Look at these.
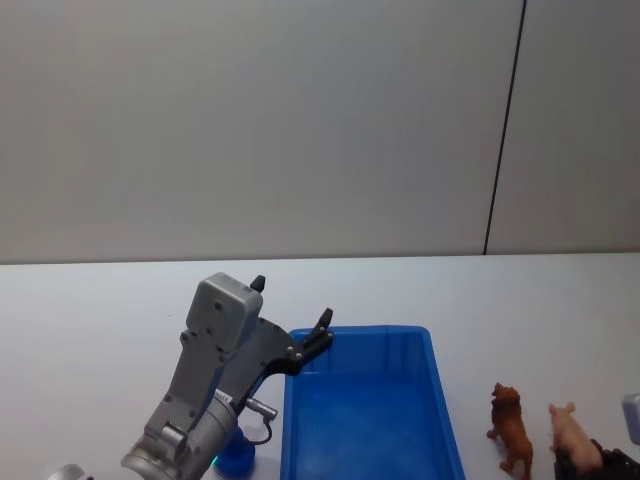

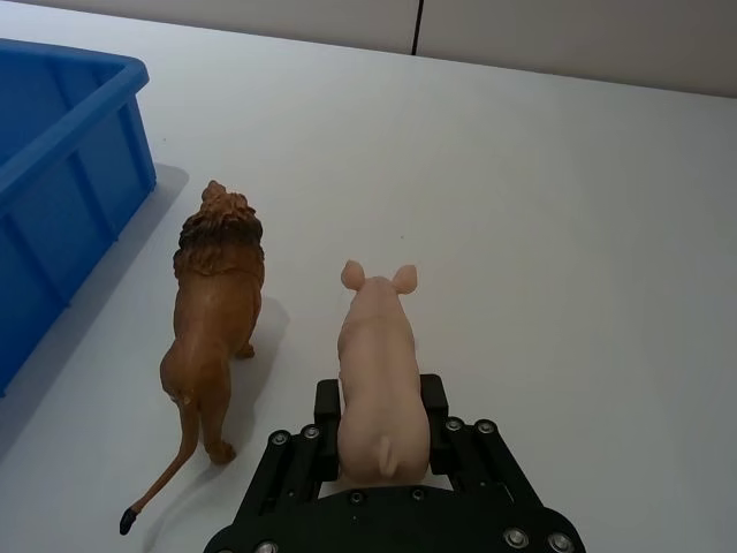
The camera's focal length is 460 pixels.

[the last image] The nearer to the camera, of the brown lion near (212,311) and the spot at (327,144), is the brown lion near (212,311).
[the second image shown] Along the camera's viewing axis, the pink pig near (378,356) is 16 centimetres out.
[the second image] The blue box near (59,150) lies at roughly 19 centimetres from the camera.
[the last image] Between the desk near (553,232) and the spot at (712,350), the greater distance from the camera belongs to the desk near (553,232).
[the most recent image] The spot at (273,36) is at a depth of 48 centimetres.
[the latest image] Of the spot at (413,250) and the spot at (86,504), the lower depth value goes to the spot at (86,504).
